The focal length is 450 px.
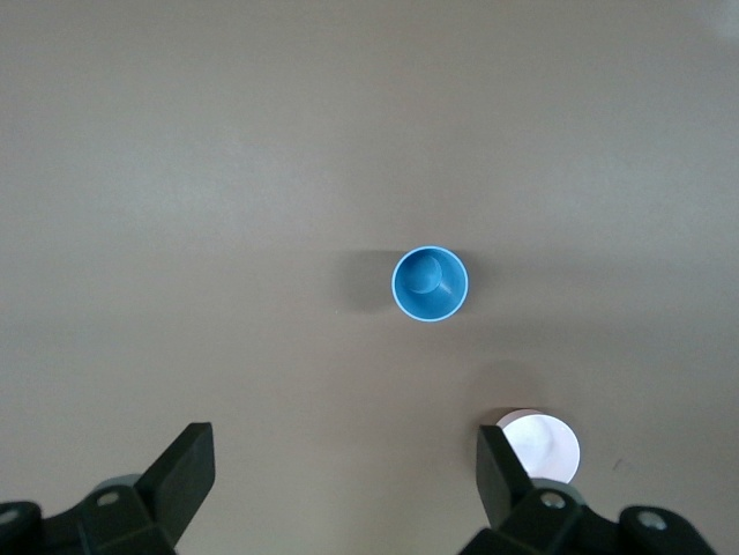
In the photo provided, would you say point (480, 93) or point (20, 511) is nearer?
point (20, 511)

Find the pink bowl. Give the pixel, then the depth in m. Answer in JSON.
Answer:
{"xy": [538, 444], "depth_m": 0.611}

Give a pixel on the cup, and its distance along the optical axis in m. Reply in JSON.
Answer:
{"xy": [430, 285], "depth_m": 0.591}

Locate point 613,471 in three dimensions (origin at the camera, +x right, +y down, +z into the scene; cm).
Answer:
(34.7, 27.2, 63.9)

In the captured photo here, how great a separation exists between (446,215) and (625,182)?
24.0 cm

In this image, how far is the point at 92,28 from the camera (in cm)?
55.7

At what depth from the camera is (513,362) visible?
61.8 cm

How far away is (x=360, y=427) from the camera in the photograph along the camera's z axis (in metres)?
0.629

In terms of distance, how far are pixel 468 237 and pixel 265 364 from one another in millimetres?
326

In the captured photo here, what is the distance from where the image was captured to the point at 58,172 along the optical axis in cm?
58.0

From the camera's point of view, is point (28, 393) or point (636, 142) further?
point (28, 393)

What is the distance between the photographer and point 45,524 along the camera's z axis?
0.105 m

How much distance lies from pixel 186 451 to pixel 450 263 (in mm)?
440

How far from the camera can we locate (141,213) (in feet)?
1.928

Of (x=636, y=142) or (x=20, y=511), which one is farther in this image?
(x=636, y=142)

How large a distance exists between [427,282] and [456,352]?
10.7 cm

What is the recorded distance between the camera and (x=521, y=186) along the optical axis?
1.924 feet

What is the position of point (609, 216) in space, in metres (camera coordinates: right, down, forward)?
(0.314, -0.087, 0.592)

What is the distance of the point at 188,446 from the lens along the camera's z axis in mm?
133
